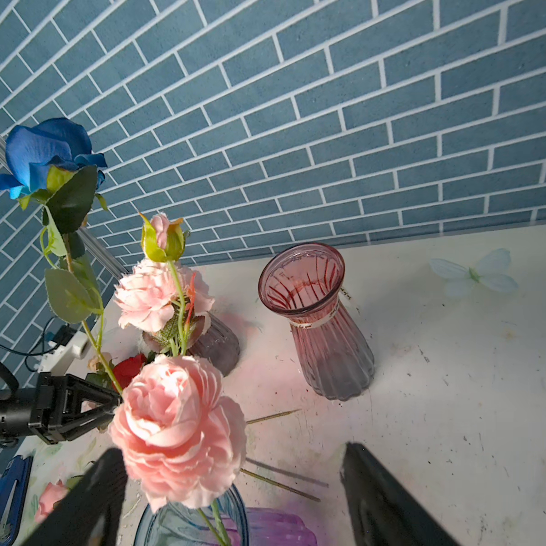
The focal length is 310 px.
Input: Going sideways from the left border of the picture to the vase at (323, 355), would the path cross the pink bloom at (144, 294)'s horizontal position?
Output: Yes.
Input: If you listed the objects in the order a Hebrew reader scans a line, which comes last, the pink bloom or the vase?
Output: The pink bloom.
Input: If the two objects were actually the same size, which would look bigger in the image, the pink rose at (178, 427) or the pink bloom?
Output: The pink rose.
Input: If this photo were flipped upside down, would the pink bloom appear above the pink rose at (178, 427)?
Output: No.
Input: In a camera coordinate system whose z axis points into the scene, would the pink bloom sit at a lower z than the pink rose at (178, 427)?
Output: No.
